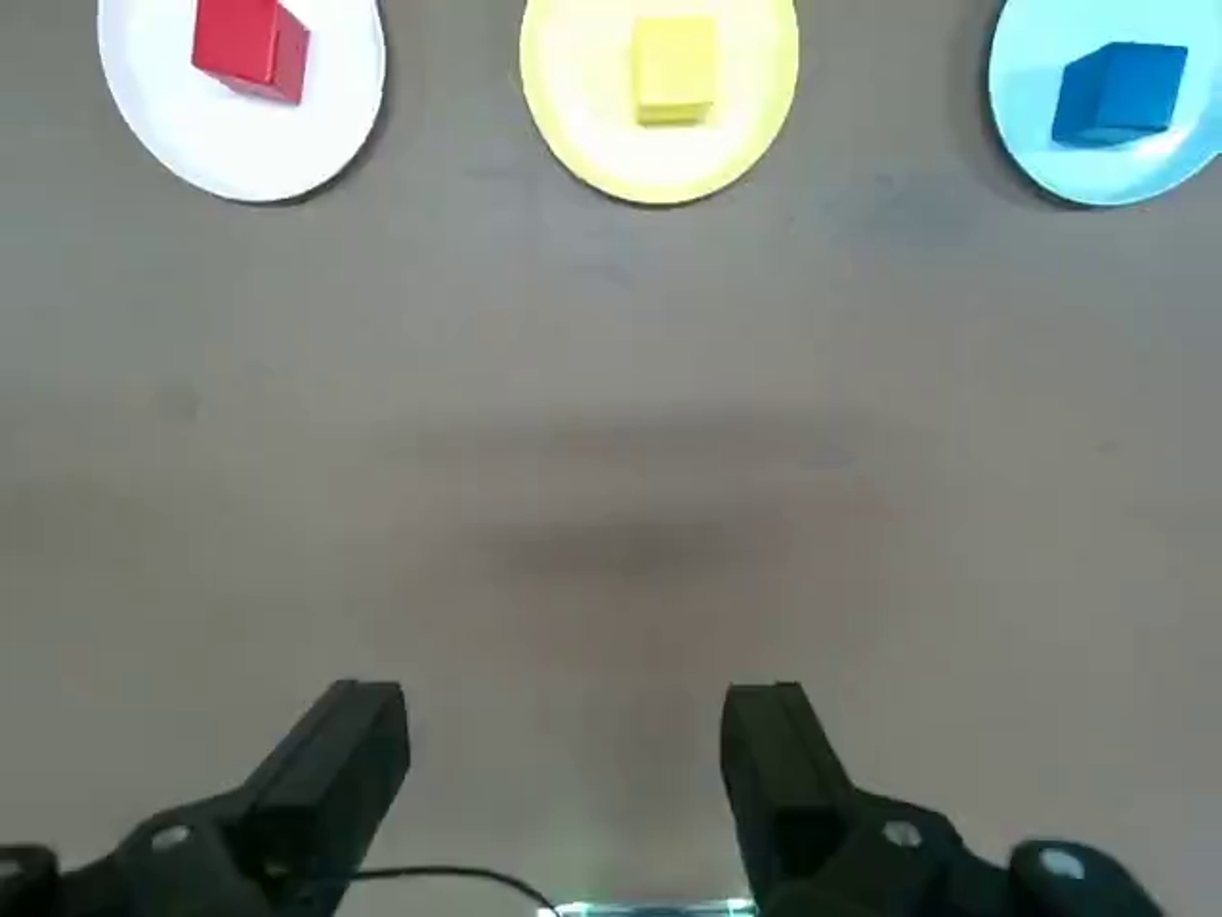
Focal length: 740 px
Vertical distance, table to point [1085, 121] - 0.04 meters
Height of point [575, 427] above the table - 0.00 meters
